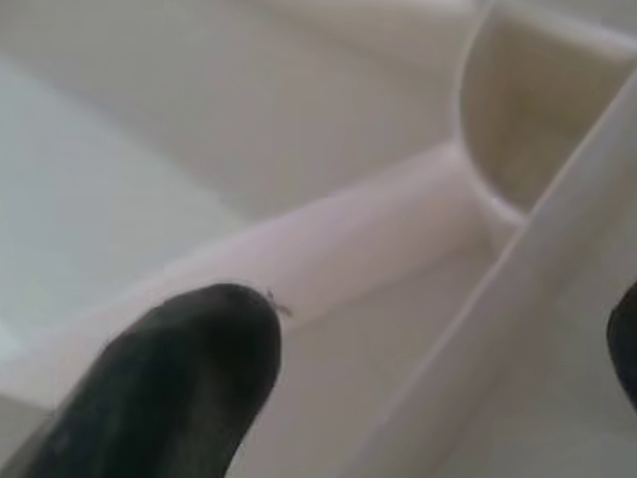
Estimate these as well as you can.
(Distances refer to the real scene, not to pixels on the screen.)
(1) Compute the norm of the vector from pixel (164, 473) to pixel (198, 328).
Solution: Roughly 20 millimetres in a straight line.
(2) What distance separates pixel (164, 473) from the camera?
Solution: Looks like 65 millimetres.
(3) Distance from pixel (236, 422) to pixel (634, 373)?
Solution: Around 53 millimetres.
